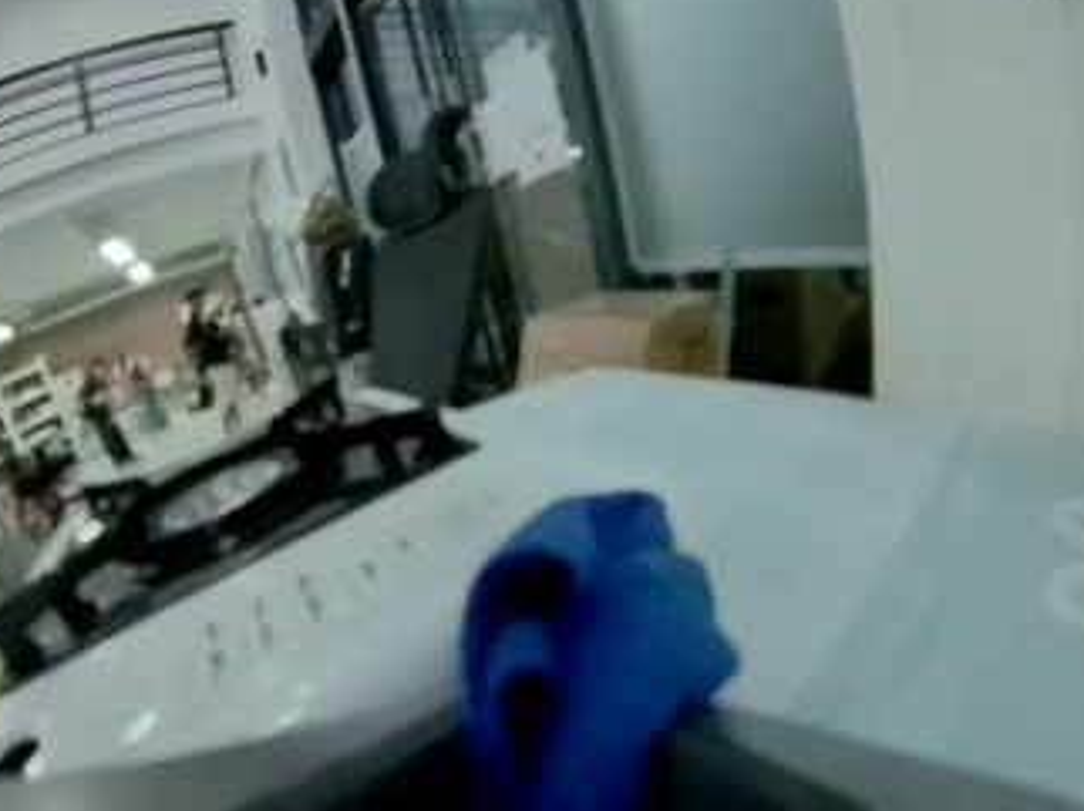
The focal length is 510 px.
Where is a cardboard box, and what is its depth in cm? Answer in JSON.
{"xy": [634, 331], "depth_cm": 109.6}
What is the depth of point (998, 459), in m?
0.251
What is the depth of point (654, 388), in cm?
51.5
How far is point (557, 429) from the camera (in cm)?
45.9
